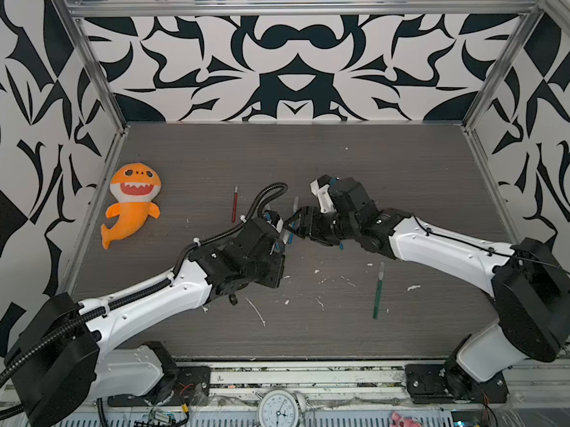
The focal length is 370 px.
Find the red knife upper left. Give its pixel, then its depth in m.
(233, 211), 1.012 m
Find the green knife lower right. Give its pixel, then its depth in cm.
(379, 282), 89.4 cm
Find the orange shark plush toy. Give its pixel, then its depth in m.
(134, 186), 0.966 m
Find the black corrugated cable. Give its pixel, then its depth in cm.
(170, 278), 52.0 cm
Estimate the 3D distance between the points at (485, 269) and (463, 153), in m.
0.802
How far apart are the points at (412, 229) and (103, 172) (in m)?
0.960
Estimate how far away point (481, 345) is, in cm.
58.4
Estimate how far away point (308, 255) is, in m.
0.939
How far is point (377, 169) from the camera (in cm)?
109.9
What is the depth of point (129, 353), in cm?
59.5
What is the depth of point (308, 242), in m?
0.959
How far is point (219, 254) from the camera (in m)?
0.611
